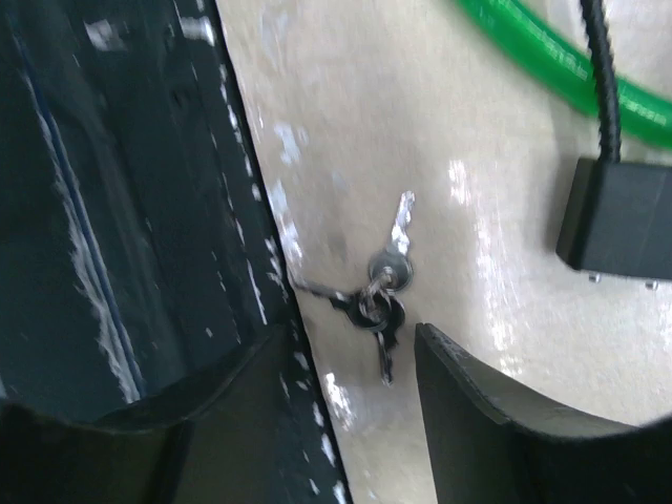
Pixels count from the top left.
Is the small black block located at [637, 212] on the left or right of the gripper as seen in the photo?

Right

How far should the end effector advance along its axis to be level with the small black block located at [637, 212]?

8 millimeters

